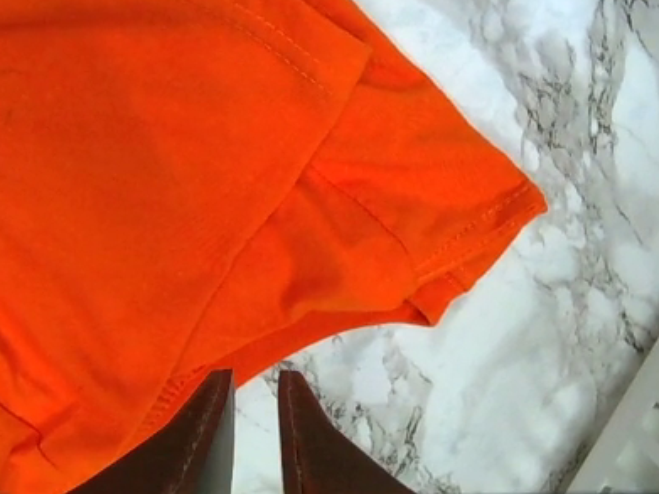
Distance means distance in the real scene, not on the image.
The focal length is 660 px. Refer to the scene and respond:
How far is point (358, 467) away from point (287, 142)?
0.156 metres

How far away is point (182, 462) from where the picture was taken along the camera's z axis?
0.295 ft

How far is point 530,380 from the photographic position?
319mm

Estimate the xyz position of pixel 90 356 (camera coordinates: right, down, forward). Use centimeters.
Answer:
(-8.8, 4.0, 23.6)

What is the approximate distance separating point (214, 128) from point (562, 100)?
5.43 inches

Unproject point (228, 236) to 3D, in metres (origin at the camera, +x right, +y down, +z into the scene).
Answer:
(-0.036, -0.003, 0.237)

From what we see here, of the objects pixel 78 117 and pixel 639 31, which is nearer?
pixel 78 117

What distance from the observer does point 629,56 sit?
27.1cm

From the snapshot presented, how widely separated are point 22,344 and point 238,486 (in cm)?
12.0

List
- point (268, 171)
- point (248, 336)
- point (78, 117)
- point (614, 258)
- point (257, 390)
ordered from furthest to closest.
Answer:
point (614, 258)
point (257, 390)
point (248, 336)
point (268, 171)
point (78, 117)

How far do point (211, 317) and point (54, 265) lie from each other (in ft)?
0.197

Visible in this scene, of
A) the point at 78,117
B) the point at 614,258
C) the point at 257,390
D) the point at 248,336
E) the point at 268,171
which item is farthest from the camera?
the point at 614,258

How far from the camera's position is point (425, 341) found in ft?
0.960

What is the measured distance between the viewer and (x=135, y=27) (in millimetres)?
204

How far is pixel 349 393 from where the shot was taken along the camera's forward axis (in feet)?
0.957

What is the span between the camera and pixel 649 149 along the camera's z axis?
290 millimetres

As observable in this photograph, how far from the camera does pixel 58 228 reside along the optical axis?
21.9 centimetres

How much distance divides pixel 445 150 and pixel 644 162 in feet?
0.330

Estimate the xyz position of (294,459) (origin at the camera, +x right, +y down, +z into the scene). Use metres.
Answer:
(-0.005, 0.031, 0.093)

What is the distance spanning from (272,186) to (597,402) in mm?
212

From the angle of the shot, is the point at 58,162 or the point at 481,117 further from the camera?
the point at 481,117

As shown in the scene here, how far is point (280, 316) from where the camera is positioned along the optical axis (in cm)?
25.6
